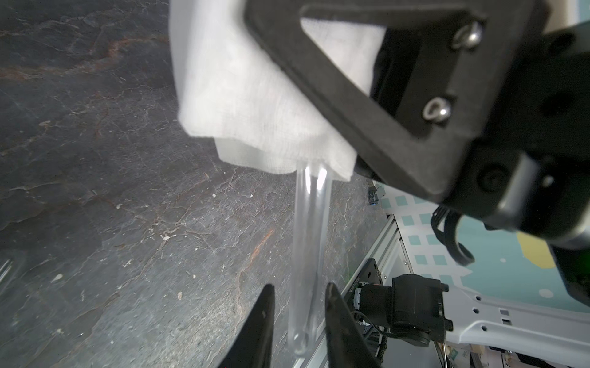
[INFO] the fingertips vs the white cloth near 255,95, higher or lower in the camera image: lower
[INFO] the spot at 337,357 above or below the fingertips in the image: below
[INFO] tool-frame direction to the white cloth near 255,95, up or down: up
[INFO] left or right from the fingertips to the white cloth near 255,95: left
